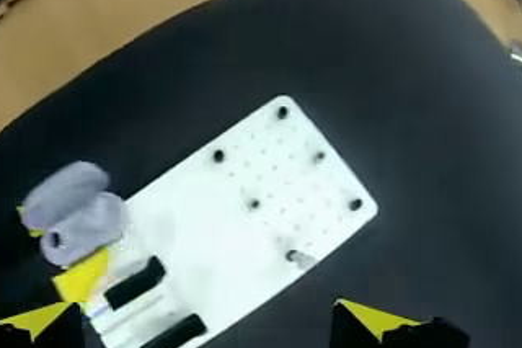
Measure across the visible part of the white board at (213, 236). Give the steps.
Actual size ~ 16.0 cm
Opposite edges: (167, 171), (261, 305)
Size in pixels = sqrt((261 - 167)**2 + (305 - 171)**2) = 164 px
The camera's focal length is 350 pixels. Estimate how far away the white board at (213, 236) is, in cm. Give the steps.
Distance from the camera = focal length * actual size / size in pixels = 350 * 16.0 / 164 = 34.1 cm
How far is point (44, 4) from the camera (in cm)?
142.2
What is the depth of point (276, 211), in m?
0.329
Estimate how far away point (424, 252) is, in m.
0.312
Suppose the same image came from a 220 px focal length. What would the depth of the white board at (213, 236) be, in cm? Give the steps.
Distance from the camera = focal length * actual size / size in pixels = 220 * 16.0 / 164 = 21.5 cm
